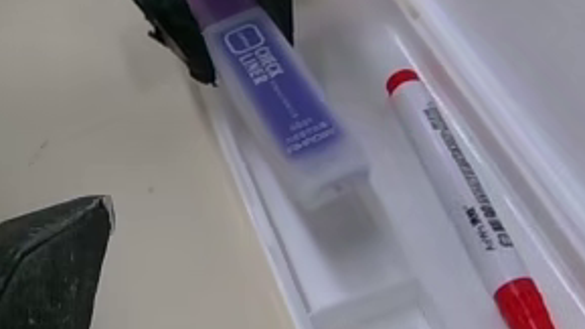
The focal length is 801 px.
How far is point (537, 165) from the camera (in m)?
0.264
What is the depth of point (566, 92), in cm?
25.1
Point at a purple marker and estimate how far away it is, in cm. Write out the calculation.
Position in the image: (278, 104)
Opposite edges: (233, 101), (297, 55)
Apparent size = sqrt((297 - 233)^2 + (101 - 55)^2) = 79 px
Actual size ≈ 2.6 cm
Depth = focal length * actual size / apparent size = 801 * 2.6 / 79 = 26.4 cm
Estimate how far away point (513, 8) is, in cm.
26.7
